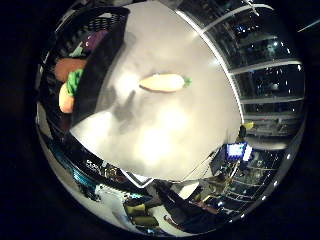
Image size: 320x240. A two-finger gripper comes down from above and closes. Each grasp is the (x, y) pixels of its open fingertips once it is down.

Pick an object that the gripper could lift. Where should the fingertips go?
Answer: [[160, 73], [164, 94]]

